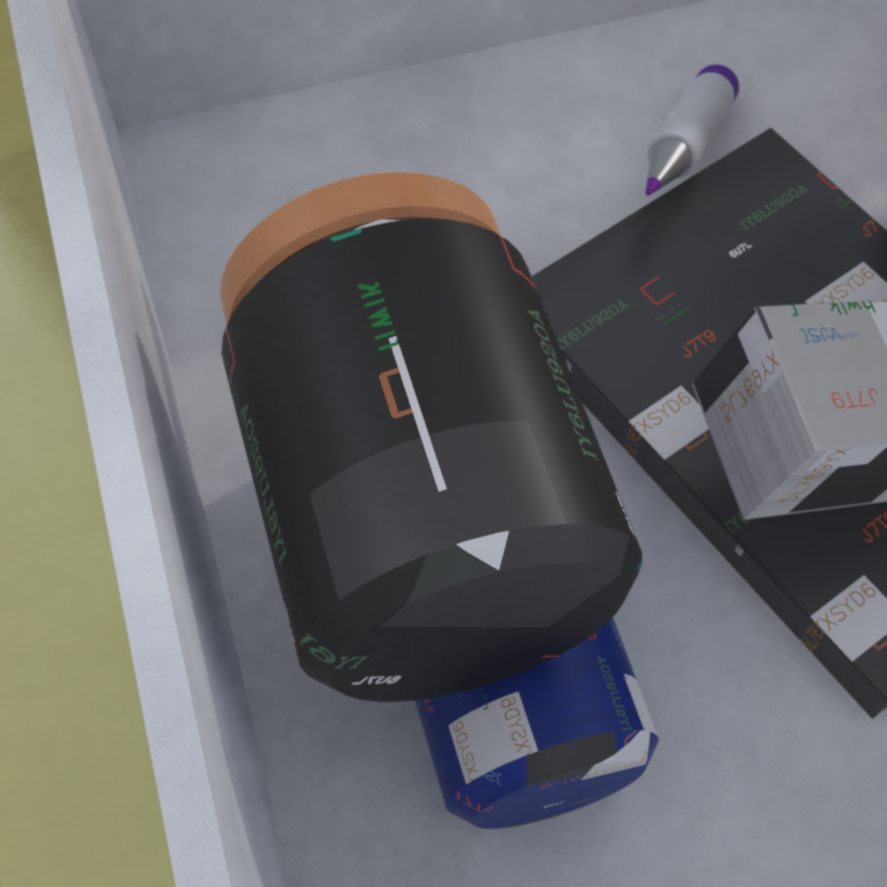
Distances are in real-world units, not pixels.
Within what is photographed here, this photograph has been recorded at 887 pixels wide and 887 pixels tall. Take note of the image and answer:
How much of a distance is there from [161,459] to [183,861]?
0.369 feet

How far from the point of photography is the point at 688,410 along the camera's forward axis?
0.439m

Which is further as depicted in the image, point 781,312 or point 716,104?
point 716,104

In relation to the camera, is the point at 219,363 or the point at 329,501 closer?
the point at 329,501

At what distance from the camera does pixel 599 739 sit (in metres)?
0.343

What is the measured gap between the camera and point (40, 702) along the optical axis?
1.349 ft

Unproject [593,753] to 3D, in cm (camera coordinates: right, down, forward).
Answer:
(3.9, 8.0, 34.3)

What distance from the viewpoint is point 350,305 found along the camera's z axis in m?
0.306

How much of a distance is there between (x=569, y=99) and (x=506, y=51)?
0.035 meters

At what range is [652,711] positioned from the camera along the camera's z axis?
40.6cm

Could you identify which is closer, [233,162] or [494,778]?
[494,778]

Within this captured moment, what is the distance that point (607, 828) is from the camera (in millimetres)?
389

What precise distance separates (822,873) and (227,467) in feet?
0.733

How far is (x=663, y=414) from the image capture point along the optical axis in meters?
0.438

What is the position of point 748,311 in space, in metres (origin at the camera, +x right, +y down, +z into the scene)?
(0.104, -0.045, 0.457)

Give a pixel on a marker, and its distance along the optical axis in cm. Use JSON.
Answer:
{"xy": [691, 126], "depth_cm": 47.2}

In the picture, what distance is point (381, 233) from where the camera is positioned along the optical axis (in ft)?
1.033

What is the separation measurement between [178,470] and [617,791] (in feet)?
0.522
